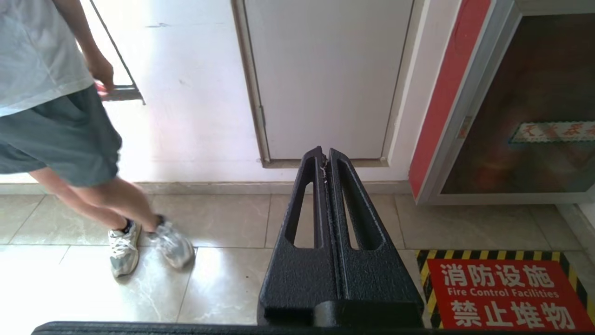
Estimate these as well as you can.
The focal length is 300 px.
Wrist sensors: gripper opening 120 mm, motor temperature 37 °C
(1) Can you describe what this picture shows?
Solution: A black gripper points into a tiled hallway where a person in shorts and sneakers walks on the left, with a closed pale door ahead and a fire equipment cabinet and red floor sign on the right.
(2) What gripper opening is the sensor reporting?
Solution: The sensor reports a gripper opening of 120 mm.
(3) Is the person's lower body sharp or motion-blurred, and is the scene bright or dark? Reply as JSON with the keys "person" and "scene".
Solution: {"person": "motion-blurred", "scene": "bright"}
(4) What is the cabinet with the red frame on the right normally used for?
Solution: Holding firefighting equipment
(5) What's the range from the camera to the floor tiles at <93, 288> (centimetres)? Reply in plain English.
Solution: Around 122.7 cm.
